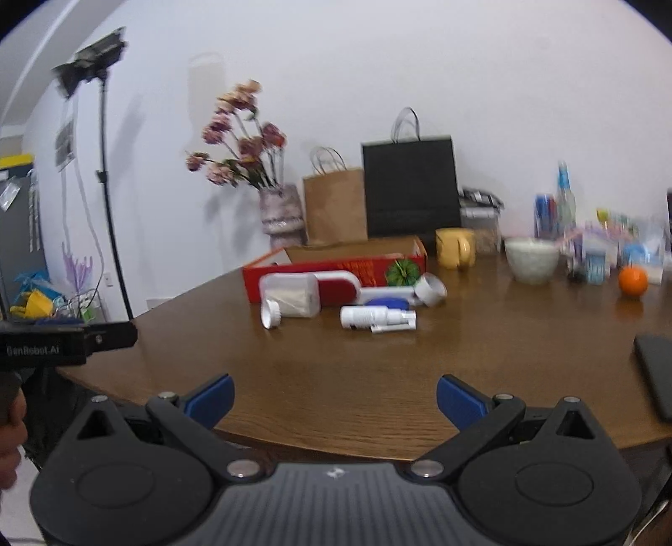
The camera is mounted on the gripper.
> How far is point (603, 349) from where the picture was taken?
26.5 cm or so.
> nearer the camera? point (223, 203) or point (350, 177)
Should be point (350, 177).
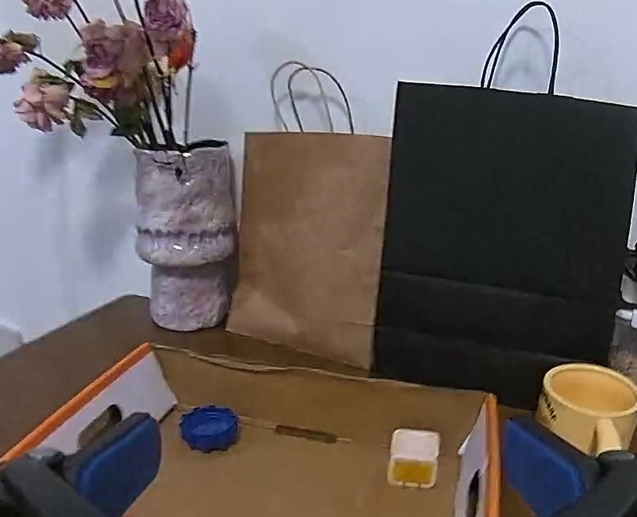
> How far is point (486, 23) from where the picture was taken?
61.1 cm or so.
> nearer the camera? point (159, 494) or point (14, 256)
Should be point (159, 494).
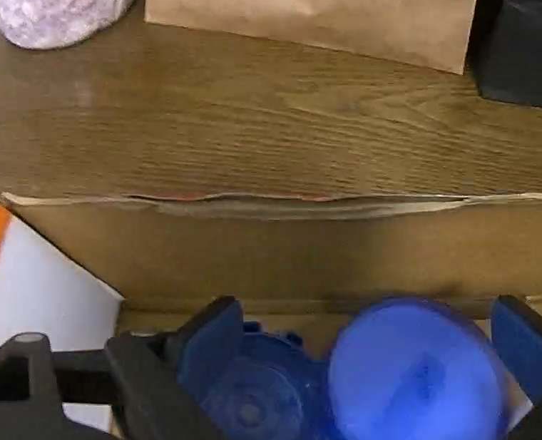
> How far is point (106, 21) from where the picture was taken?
32.4 cm or so.
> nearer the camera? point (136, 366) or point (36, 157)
Should be point (136, 366).
